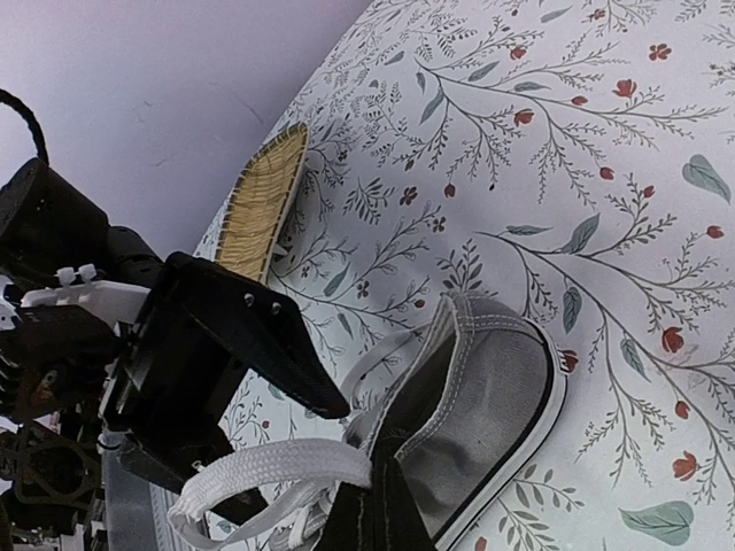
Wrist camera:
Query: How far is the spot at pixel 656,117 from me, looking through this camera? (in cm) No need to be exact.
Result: Roughly 17 cm.
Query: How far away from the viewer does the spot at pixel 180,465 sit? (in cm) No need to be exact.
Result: The spot at pixel 180,465 sits about 15 cm away.
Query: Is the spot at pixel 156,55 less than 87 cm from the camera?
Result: yep
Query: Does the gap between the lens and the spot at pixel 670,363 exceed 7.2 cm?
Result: yep
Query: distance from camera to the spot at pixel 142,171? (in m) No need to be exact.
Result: The spot at pixel 142,171 sits about 0.61 m away.
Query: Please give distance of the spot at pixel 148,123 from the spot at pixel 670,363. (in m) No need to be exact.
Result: About 0.73 m.
